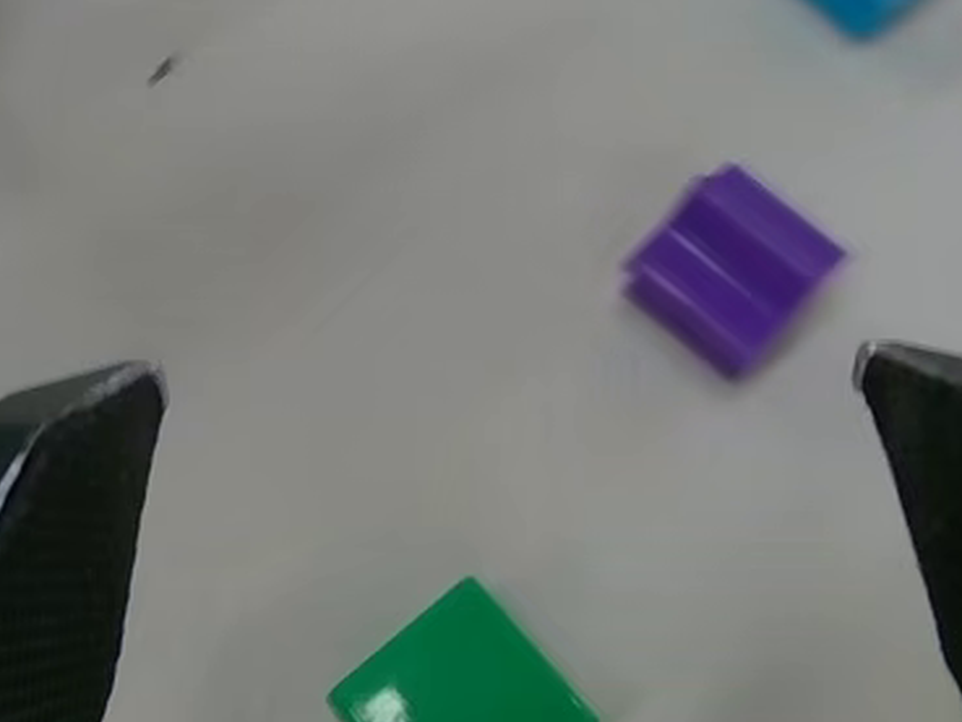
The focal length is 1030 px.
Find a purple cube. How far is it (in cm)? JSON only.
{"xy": [733, 264], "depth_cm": 18.8}
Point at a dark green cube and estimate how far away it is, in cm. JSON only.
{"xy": [460, 710], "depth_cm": 15.9}
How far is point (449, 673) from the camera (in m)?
0.162
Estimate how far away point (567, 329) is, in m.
0.198
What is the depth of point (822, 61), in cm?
23.2
